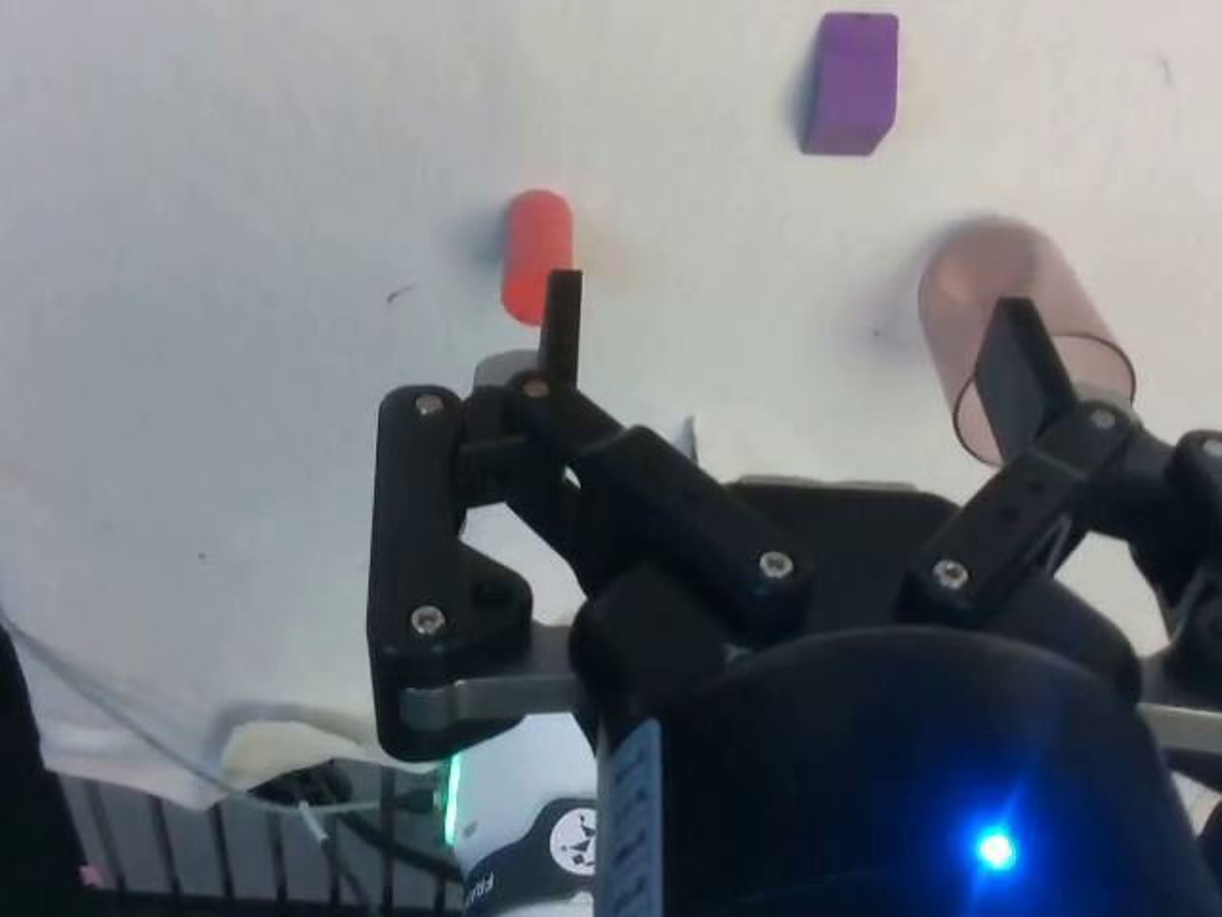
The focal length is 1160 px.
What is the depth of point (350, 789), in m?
0.807
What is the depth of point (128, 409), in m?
0.580
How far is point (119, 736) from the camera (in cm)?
75.9
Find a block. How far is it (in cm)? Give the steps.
Pixel: (860, 42)
Edges: (815, 79), (897, 90)
Size in the image = sqrt((897 - 815)**2 + (90 - 79)**2) = 83 px
True size ~ 3.1 cm
Depth = focal length * true size / size in the image = 1160 * 3.1 / 83 = 43.3 cm
